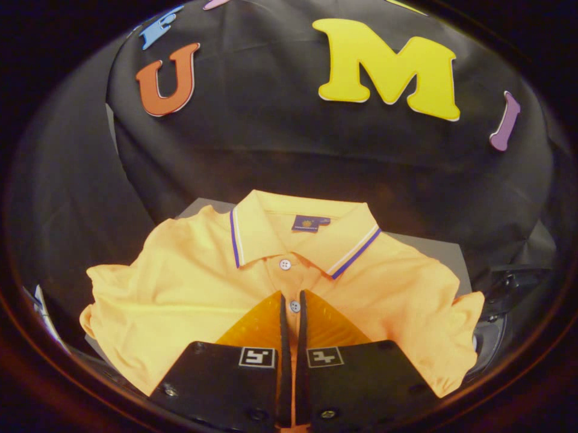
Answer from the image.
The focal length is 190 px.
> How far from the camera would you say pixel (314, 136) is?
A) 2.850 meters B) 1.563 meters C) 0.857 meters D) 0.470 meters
D) 0.470 meters
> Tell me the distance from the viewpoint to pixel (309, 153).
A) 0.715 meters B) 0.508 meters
B) 0.508 meters
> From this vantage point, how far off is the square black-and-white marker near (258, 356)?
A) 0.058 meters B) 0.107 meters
A) 0.058 meters
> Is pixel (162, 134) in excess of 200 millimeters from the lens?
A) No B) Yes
B) Yes
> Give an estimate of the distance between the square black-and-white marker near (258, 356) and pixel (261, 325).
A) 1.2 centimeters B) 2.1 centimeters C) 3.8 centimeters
C) 3.8 centimeters
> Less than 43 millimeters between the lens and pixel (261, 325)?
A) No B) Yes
A) No
